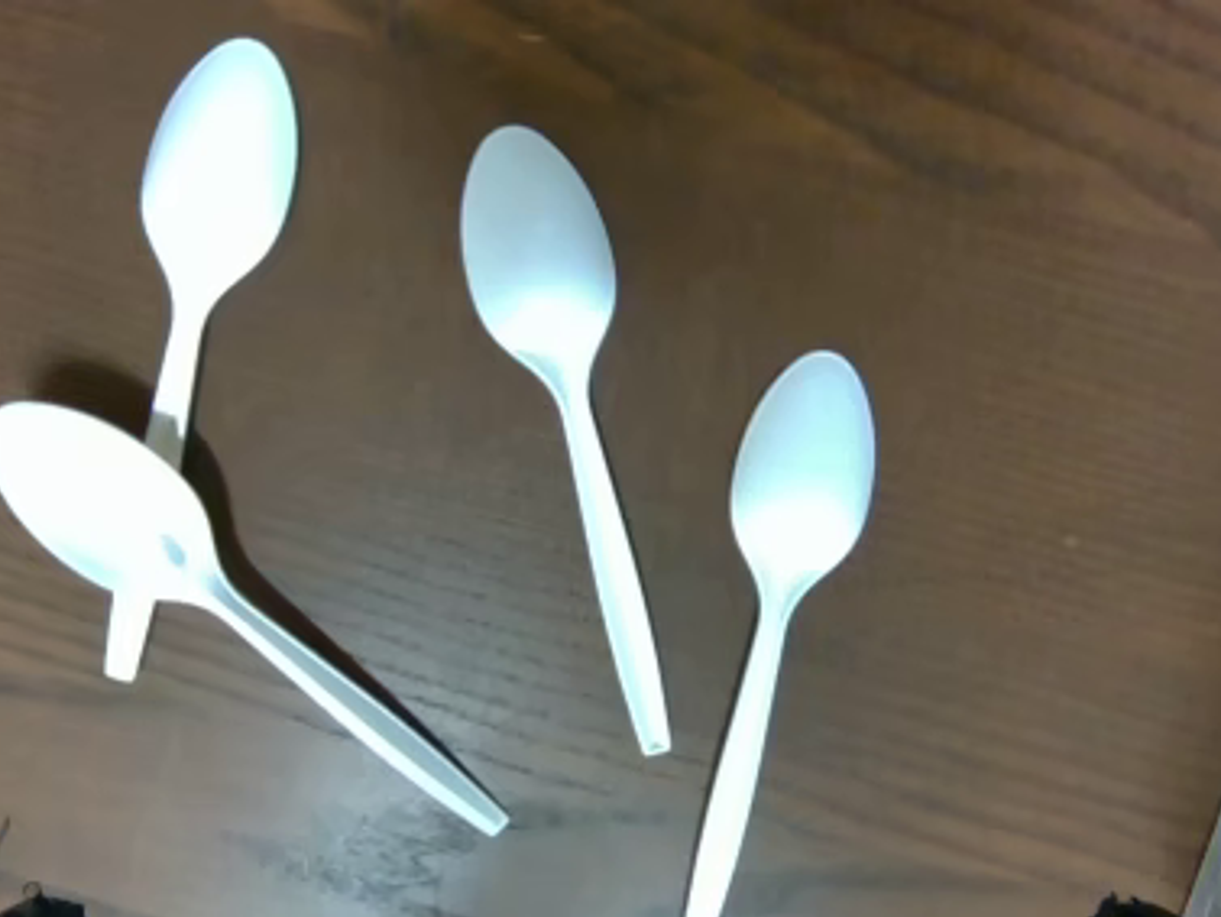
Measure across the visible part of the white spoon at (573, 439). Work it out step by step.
Actual span: about 15.3 cm
Edges: (511, 126), (626, 701)
Span in pixels = sqrt((626 - 511)^2 + (701 - 126)^2) = 586 px
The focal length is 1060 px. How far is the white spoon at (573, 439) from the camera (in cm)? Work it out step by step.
Distance = focal length * actual span / span in pixels = 1060 * 15.3 / 586 = 27.7 cm
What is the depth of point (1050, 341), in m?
0.277
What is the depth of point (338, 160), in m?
0.266
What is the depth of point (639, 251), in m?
0.271
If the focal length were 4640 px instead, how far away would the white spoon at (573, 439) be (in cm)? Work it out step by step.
Distance = focal length * actual span / span in pixels = 4640 * 15.3 / 586 = 121.1 cm
